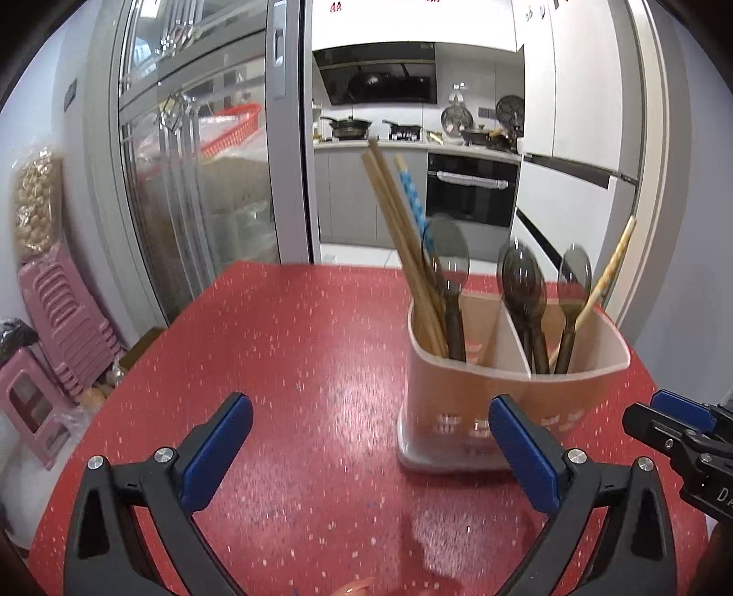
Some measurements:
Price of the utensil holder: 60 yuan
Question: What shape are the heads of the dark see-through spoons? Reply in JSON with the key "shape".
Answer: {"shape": "oval"}

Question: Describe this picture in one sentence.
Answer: A gripper reaches over a red speckled table holding a divided container of spoons and sticks, with a kitchen in the background.

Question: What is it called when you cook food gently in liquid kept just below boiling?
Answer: Simmering

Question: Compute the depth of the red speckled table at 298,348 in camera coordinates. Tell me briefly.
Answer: The depth is 13.5 inches.

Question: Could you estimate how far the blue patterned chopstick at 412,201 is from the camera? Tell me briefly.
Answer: Close to 7.3 inches.

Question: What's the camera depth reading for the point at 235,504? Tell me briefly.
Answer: I'd estimate 6.9 inches.

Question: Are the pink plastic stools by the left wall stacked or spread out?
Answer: Most of the pink stools are stacked together.

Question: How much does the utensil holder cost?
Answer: 60 yuan

